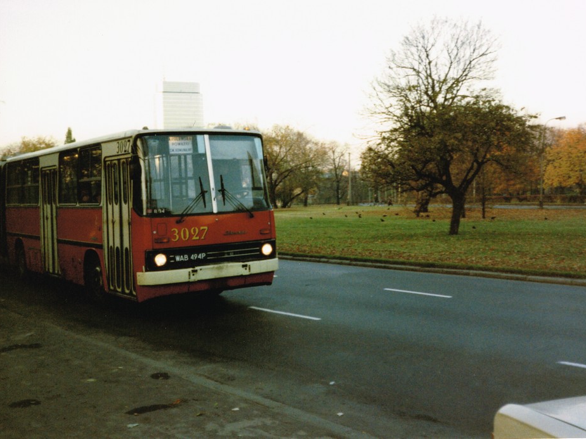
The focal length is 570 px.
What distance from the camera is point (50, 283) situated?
15226 mm

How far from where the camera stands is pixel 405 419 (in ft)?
17.0

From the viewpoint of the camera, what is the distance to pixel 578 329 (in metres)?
8.66

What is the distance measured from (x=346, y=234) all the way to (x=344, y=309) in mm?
19926

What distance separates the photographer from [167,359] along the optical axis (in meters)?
7.41

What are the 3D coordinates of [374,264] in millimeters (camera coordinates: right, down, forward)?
(2521, 1393, 17731)

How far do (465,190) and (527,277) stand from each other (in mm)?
13699

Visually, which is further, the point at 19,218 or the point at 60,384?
the point at 19,218

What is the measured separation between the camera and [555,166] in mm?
76562

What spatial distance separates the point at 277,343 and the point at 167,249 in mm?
2558

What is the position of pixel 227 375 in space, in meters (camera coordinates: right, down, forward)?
(-0.75, 1.81, 6.66)

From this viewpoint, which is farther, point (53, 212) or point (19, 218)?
point (19, 218)

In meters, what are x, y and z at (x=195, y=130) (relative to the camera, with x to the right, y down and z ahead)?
(-1.68, -1.53, 9.95)

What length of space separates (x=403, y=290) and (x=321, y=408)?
24.9 feet

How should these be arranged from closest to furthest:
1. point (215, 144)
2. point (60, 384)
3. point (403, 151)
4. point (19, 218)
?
point (60, 384) → point (215, 144) → point (19, 218) → point (403, 151)

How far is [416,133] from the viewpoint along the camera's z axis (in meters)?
25.5

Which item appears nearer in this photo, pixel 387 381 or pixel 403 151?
pixel 387 381

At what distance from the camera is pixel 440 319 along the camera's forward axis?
31.2ft

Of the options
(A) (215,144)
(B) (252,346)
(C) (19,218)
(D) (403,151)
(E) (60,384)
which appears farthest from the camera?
(D) (403,151)

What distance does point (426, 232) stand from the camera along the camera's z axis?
99.9ft

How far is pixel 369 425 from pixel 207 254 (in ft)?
17.3

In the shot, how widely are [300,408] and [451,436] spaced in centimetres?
144

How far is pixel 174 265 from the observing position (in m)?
9.44
